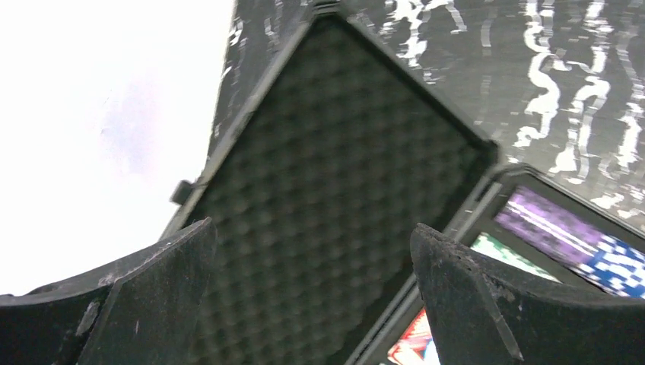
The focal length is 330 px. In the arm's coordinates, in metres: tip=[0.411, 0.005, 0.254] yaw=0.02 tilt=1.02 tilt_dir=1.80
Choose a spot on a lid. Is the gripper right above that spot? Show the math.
Lid: at (335, 190)
Going straight down, the gripper lands at: (370, 223)
Gap right in the image ~ -0.025 m
Gap up in the image ~ 0.029 m
Image right, in the arm's axes = (cos(yaw), sin(yaw)) = (cos(0.02), sin(0.02)) = (1.000, 0.020)
Image up, in the arm's axes = (-sin(yaw), cos(yaw)) = (-0.020, 1.000)
Move = gap right * image right + gap up * image up = -0.025 * (1.000, 0.020) + 0.029 * (-0.020, 1.000) = (-0.026, 0.029) m
New position = tip + move = (0.411, 0.005) + (-0.026, 0.029) = (0.385, 0.034) m
Length of the move = sqrt((-0.026)**2 + 0.029**2) = 0.039 m
Lined up (within 0.02 m)? 0.039 >= 0.02, so no
